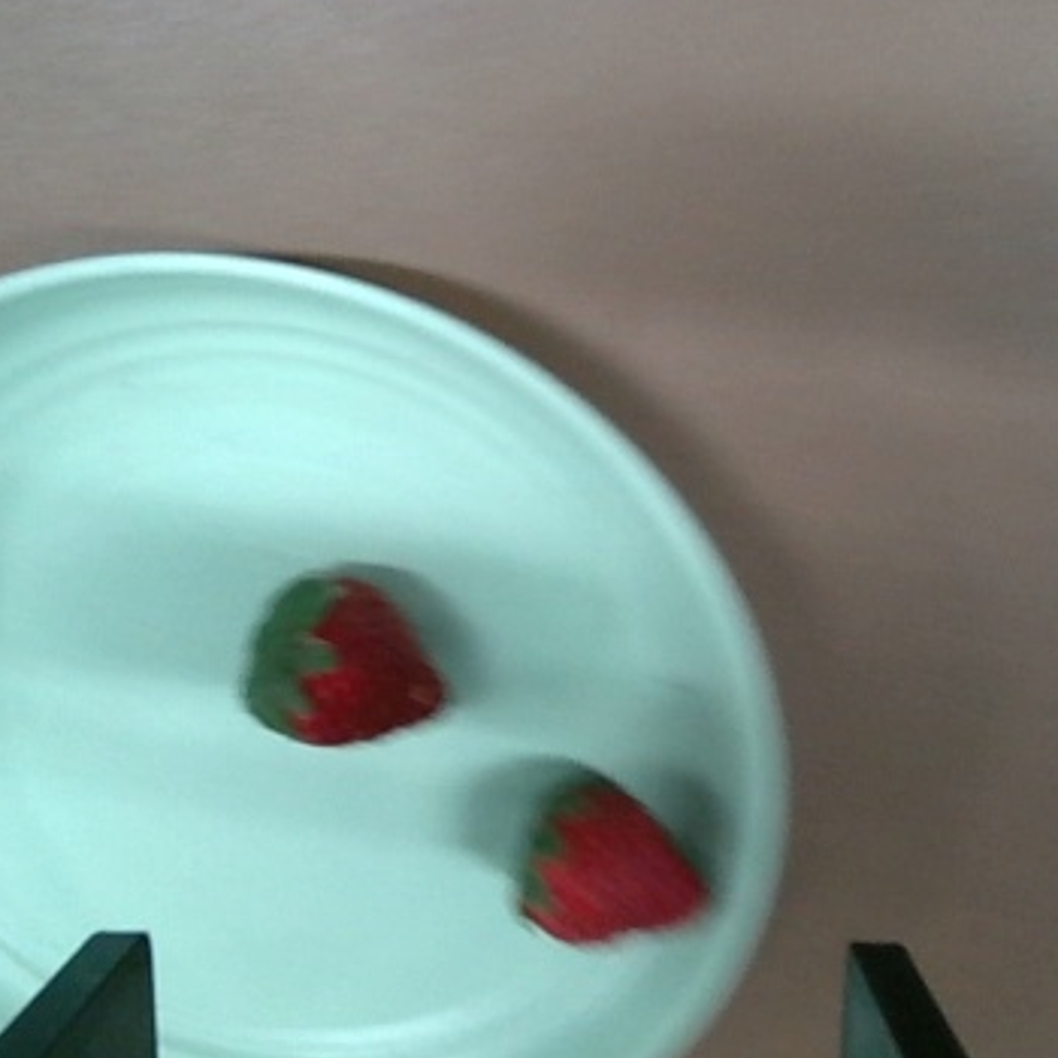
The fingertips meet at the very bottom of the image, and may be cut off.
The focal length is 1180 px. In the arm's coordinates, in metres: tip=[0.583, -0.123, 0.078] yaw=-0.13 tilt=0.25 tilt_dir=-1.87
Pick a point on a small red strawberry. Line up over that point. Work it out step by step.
Small red strawberry: at (340, 672)
Where the gripper would land: (539, 747)
Gap right in the picture ≈ -0.031 m
Gap up in the picture ≈ 0.030 m
Picture right, in the arm's axes = (cos(yaw), sin(yaw)) = (cos(-0.13), sin(-0.13)) = (0.992, -0.130)
Picture up, in the arm's axes = (-sin(yaw), cos(yaw)) = (0.130, 0.992)
Move = gap right * picture right + gap up * picture up = -0.031 * (0.992, -0.130) + 0.030 * (0.130, 0.992) = (-0.027, 0.034) m
New position = tip + move = (0.583, -0.123) + (-0.027, 0.034) = (0.556, -0.089) m
Length of the move = sqrt((-0.027)^2 + 0.034^2) = 0.043 m
Lined up before the move (within 0.02 m)? 0.043 >= 0.02, so no
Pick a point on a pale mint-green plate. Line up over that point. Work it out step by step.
Pale mint-green plate: at (10, 545)
Where the gripper would land: (539, 747)
Gap right in the picture ≈ -0.101 m
Gap up in the picture ≈ 0.044 m
Picture right, in the arm's axes = (cos(yaw), sin(yaw)) = (cos(-0.13), sin(-0.13)) = (0.992, -0.130)
Picture up, in the arm's axes = (-sin(yaw), cos(yaw)) = (0.130, 0.992)
Move = gap right * picture right + gap up * picture up = -0.101 * (0.992, -0.130) + 0.044 * (0.130, 0.992) = (-0.094, 0.057) m
New position = tip + move = (0.583, -0.123) + (-0.094, 0.057) = (0.489, -0.066) m
Length of the move = sqrt((-0.094)^2 + 0.057^2) = 0.110 m
Lined up before the move (within 0.02 m)? 0.110 >= 0.02, so no
